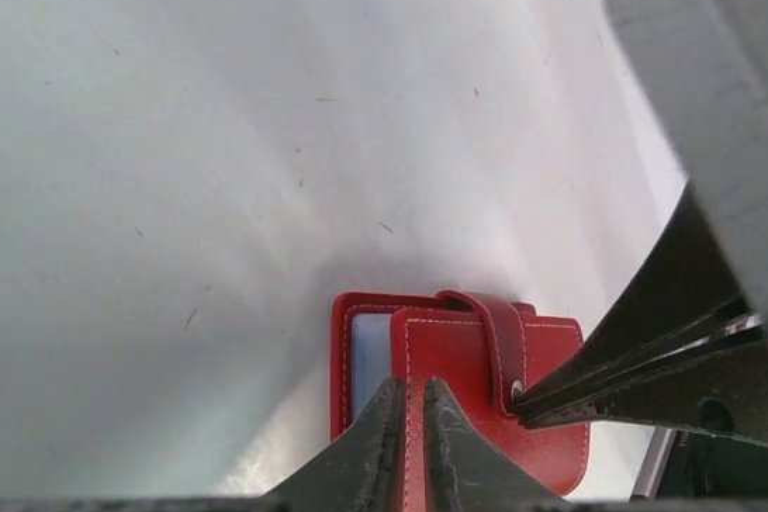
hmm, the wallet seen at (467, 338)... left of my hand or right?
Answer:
Measured against the claw, the wallet seen at (467, 338) lies right.
